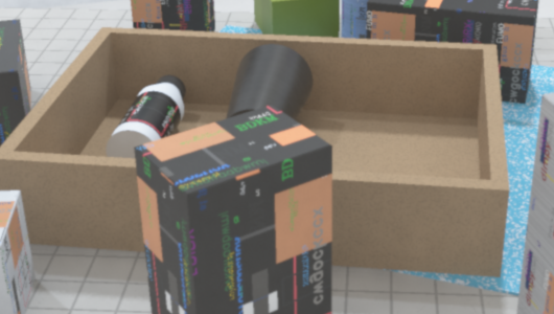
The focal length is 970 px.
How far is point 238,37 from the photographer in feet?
3.038

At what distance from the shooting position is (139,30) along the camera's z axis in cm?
94.5

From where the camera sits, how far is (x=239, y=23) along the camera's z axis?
3.816 ft

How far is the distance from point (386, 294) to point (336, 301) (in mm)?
37

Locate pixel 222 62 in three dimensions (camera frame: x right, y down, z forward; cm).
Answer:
(-5.3, -9.1, 93.9)

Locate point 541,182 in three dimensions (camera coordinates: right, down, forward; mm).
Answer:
(161, 16, 586)

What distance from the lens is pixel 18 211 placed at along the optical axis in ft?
2.249

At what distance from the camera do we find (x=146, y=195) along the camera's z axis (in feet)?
1.862

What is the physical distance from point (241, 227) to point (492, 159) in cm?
24.7

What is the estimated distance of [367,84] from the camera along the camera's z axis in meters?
0.925

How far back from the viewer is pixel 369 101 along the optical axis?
36.76 inches

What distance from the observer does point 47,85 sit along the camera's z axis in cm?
102.4
